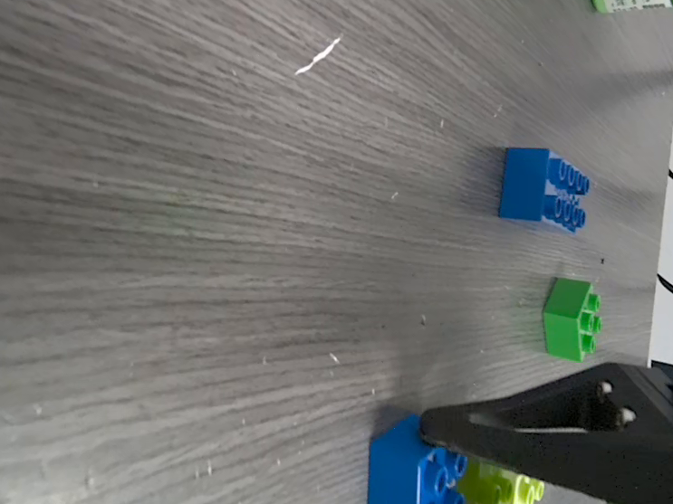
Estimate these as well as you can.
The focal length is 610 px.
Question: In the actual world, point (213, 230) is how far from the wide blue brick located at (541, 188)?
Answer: 193 millimetres

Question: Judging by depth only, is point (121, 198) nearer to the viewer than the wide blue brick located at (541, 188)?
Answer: Yes

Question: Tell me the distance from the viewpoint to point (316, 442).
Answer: 189 millimetres

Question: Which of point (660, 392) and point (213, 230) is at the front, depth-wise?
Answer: Point (213, 230)

